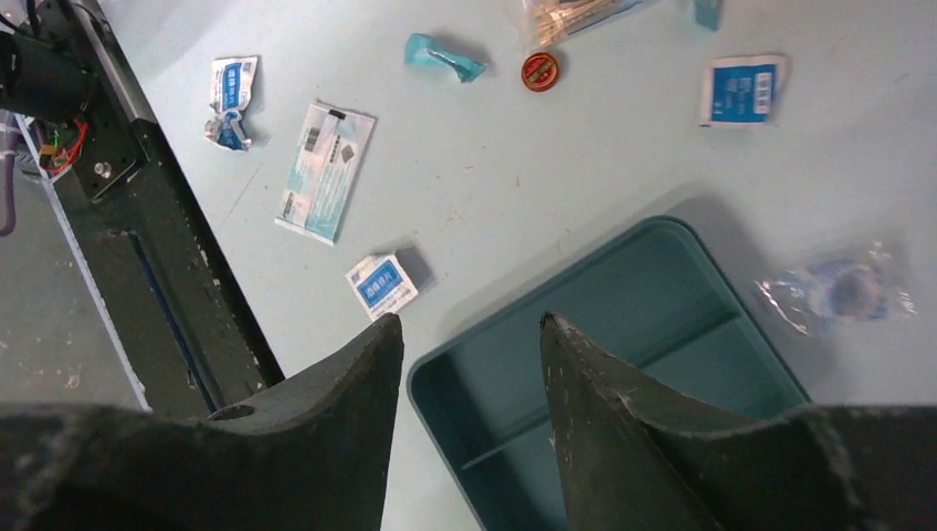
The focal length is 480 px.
Input: Imagine arms parked at each side of the frame. Which arm, left or right, would need to stretch more to reach the dark teal tray at column 645, row 295?
Options: left | right
Output: left
Input: Hit the packet at column 232, row 71 sideways toward the farthest side edge of the frame. Which way is that, left or right?
Options: right | left
Output: right
